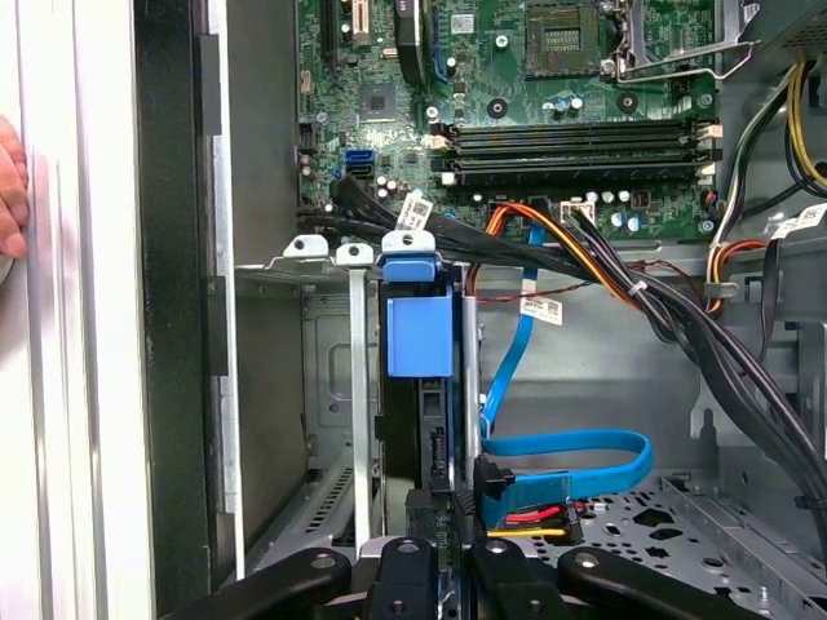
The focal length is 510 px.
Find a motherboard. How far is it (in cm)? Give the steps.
Position in the image: (478, 103)
Edge pixels: (300, 120), (715, 120)
Span in the image = 715 - 300 = 415 px
True span ~ 24.1 cm
Depth = focal length * true span / span in the image = 510 * 24.1 / 415 = 29.6 cm
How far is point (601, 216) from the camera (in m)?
0.30
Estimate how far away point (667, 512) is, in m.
0.28
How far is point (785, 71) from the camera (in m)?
0.29
